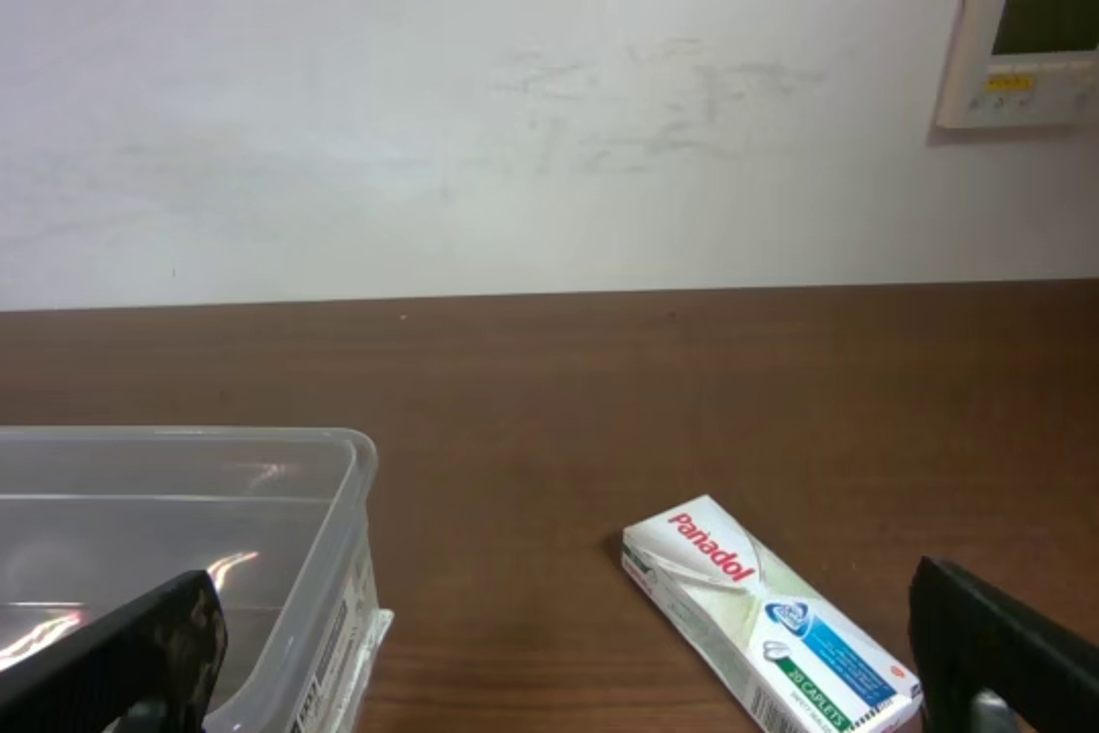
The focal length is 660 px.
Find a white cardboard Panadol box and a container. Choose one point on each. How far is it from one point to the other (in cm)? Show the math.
White cardboard Panadol box: pixel (811, 674), depth ≈ 23.7 cm
Container: pixel (53, 518), depth ≈ 29.3 cm
Gap in the image plane ≈ 31.8 cm
Depth gap = 29.3 − 23.7 = 5.6 cm
Straight-line distance = √(gap in the image plane² + depth gap²) = √(31.8² + 5.6²) = 32.3 cm
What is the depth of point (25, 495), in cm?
28.8
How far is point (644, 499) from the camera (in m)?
0.370
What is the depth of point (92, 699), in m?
0.066
